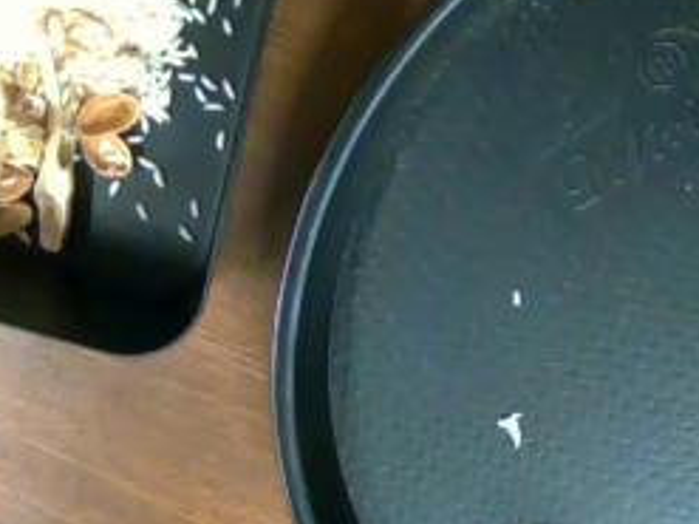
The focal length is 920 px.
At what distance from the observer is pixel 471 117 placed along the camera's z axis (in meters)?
0.28

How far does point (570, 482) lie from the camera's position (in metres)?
0.32

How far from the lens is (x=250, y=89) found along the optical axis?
0.29m

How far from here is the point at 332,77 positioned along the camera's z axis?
28.6 centimetres

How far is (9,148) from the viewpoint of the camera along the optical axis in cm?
29.9

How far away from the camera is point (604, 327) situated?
0.986 feet

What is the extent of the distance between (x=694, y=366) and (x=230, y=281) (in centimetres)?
15.6

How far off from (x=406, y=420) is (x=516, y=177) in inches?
3.62

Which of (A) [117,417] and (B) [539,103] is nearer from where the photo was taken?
(B) [539,103]

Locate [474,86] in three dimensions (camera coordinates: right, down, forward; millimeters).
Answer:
(38, -54, 279)

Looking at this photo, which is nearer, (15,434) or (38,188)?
(38,188)

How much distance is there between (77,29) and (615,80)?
0.17m

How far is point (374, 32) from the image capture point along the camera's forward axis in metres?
0.28

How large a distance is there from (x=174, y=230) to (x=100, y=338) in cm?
4.1

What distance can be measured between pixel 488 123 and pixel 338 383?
0.10 metres

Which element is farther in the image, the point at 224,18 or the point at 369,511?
the point at 369,511

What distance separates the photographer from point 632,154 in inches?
11.09

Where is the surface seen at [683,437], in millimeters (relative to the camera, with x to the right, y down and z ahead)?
(113, 59, 310)

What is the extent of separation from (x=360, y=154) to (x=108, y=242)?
0.307 feet

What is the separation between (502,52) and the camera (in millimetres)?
274

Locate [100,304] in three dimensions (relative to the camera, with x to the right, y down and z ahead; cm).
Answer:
(-8.2, 1.4, 30.8)
